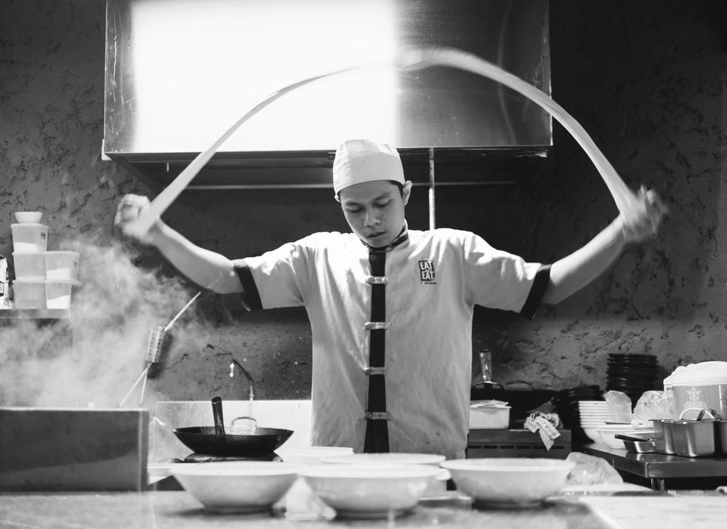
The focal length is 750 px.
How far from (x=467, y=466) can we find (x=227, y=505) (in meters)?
0.34

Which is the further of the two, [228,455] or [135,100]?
[135,100]

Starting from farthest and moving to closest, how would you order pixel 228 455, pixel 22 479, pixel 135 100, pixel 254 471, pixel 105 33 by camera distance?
pixel 105 33, pixel 135 100, pixel 228 455, pixel 22 479, pixel 254 471

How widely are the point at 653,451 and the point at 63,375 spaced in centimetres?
257

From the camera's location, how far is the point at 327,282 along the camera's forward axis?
7.66 feet

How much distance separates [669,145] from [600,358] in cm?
106

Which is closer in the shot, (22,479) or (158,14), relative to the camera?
(22,479)

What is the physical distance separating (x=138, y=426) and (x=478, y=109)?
2162 mm

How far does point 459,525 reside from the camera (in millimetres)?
936

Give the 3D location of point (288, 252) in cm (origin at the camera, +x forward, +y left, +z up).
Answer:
(238, 24, 4)

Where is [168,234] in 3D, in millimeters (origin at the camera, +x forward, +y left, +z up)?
(1855, 480, 73)

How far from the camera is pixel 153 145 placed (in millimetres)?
3010

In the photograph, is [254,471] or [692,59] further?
[692,59]

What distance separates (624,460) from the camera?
2533mm

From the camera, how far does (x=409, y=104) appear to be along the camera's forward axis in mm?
3047

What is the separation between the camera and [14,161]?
367cm

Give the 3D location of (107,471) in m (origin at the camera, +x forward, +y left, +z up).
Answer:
(1.21, 0.41, -0.33)

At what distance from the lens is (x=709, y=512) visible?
1057 millimetres

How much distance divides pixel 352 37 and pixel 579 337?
171 centimetres

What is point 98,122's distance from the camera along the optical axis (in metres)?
3.67

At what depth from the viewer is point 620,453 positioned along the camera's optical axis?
8.68 feet

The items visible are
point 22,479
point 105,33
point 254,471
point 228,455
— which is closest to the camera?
point 254,471

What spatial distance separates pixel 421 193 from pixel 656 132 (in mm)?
1155
